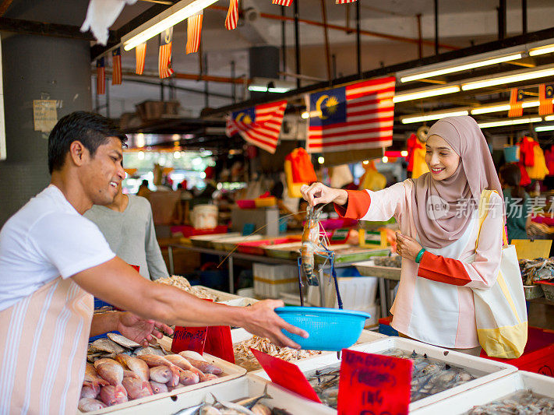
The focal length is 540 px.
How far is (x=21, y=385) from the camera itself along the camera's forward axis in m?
1.52

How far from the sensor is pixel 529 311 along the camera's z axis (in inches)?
254

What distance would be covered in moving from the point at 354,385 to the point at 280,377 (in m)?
0.35

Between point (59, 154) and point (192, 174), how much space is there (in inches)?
1003

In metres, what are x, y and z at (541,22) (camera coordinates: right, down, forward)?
(4.13, -2.88, 8.30)

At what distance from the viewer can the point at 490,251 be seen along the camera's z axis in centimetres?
245

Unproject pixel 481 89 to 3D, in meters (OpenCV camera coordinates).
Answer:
(2.29, -1.33, 5.99)

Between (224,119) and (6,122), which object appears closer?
(6,122)

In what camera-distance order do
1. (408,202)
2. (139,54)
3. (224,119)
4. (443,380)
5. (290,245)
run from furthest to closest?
(224,119) > (290,245) > (139,54) > (408,202) > (443,380)

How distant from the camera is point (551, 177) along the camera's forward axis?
10.1 m

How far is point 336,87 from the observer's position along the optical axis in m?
6.23

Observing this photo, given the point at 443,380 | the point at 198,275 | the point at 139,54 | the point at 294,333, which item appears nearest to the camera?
the point at 294,333

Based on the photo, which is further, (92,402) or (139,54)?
(139,54)

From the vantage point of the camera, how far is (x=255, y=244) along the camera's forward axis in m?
6.71

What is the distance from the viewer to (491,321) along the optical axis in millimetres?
2504

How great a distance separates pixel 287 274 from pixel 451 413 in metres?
4.70

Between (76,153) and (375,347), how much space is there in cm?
150

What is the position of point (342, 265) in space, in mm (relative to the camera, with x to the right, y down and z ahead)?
(646, 576, 5285)

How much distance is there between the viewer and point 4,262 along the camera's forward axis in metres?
1.52

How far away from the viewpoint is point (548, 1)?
7938 millimetres

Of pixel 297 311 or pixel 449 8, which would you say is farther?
pixel 449 8

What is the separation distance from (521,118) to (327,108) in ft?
10.4

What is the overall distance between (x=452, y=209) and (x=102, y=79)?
13.9 ft
